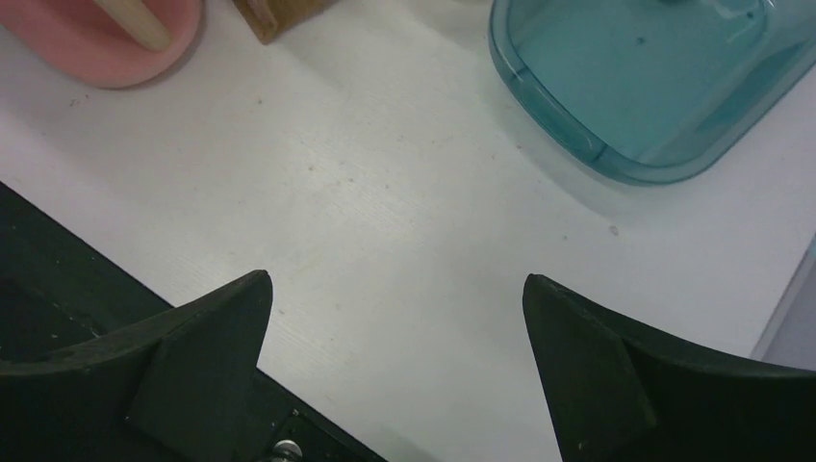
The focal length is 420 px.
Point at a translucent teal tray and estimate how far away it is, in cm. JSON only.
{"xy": [647, 79], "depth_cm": 45.6}
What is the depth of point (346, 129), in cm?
44.5
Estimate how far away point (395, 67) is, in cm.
45.5
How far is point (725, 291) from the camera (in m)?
0.428
